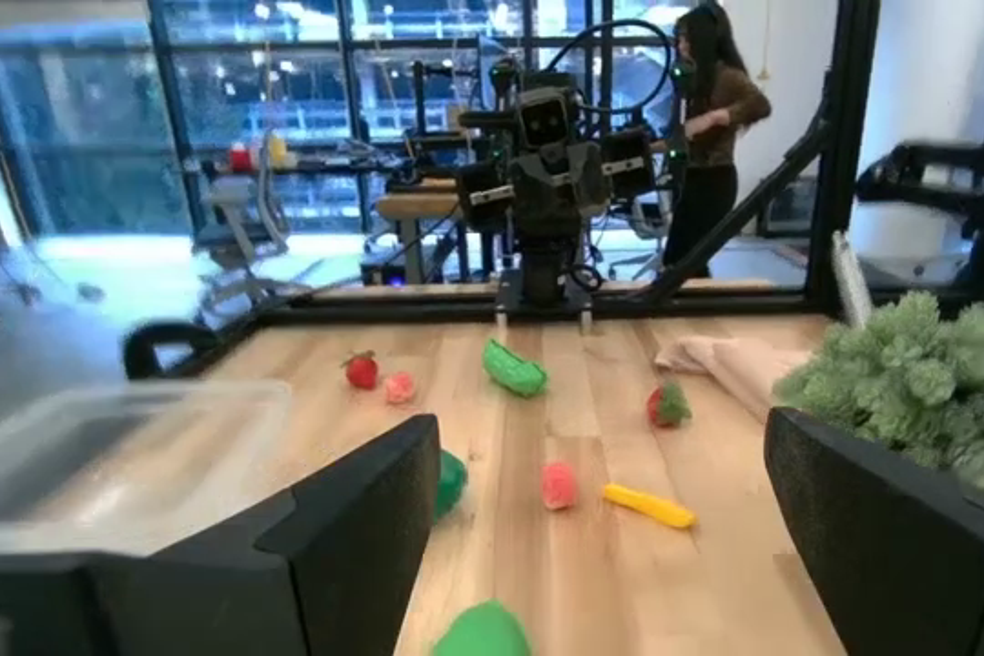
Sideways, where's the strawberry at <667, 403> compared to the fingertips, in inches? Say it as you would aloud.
Four inches to the right
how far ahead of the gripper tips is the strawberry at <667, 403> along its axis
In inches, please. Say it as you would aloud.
Fourteen inches
